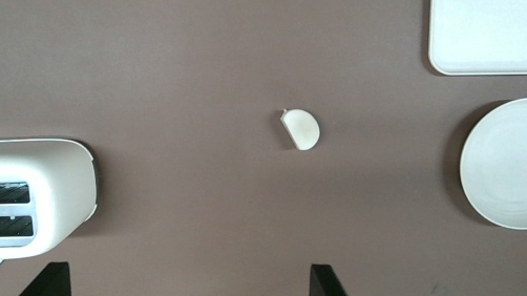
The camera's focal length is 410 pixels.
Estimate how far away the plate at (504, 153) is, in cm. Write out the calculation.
True size ~ 18.6 cm
Edges: (503, 104), (503, 226)
Size in pixels = 226 - 104 = 122 px
Depth = focal length * true size / size in pixels = 410 * 18.6 / 122 = 62.5 cm
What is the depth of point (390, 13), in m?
0.60
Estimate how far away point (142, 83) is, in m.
0.62
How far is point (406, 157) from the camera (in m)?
0.63
